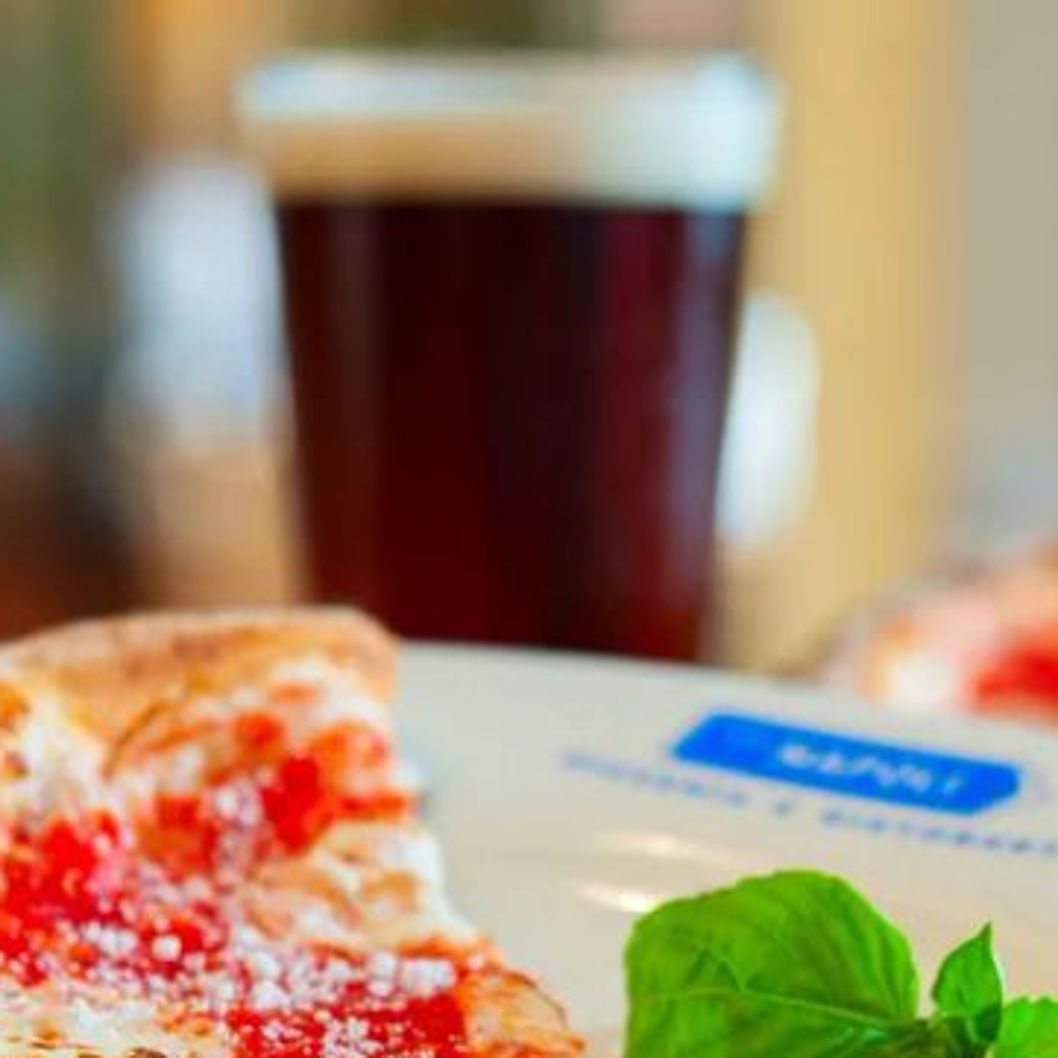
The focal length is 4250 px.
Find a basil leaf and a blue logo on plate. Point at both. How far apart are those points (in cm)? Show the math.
Basil leaf: pixel (769, 997), depth ≈ 49.8 cm
Blue logo on plate: pixel (848, 763), depth ≈ 59.2 cm
Offset in the image plane ≈ 3.1 cm
Depth offset = 59.2 - 49.8 = 9.4 cm
Distance = √(offset in the image plane² + depth offset²) = √(3.1² + 9.4²) = 9.9 cm
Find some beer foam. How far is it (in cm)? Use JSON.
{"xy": [514, 124], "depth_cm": 74.3}
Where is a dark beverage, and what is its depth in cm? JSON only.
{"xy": [508, 356], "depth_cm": 74.6}
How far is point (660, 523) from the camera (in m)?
0.77
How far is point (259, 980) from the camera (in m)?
0.52
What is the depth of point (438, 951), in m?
0.54
